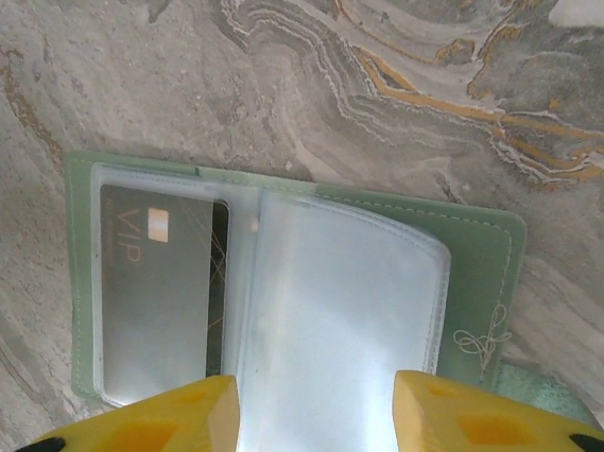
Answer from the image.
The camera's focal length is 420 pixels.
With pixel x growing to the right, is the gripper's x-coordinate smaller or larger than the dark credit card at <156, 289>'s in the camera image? larger
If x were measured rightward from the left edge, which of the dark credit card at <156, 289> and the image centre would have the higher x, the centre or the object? the centre
